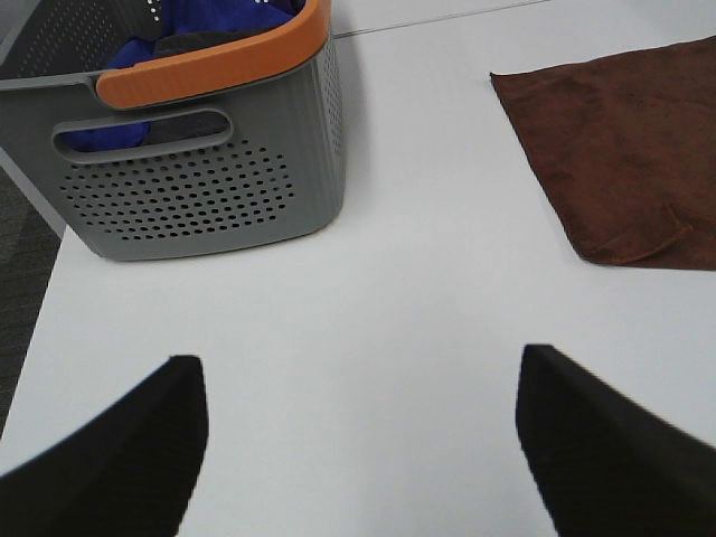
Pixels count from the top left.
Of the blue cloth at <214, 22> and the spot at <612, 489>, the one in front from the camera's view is the spot at <612, 489>.
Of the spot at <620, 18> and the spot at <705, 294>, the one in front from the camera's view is the spot at <705, 294>.
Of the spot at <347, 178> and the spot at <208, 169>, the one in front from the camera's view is the spot at <208, 169>.
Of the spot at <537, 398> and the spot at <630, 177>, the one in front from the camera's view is the spot at <537, 398>.
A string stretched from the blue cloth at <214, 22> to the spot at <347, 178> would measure 255 millimeters.
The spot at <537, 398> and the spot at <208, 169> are 337 millimeters apart.
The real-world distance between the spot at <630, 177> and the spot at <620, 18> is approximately 268 millimeters.
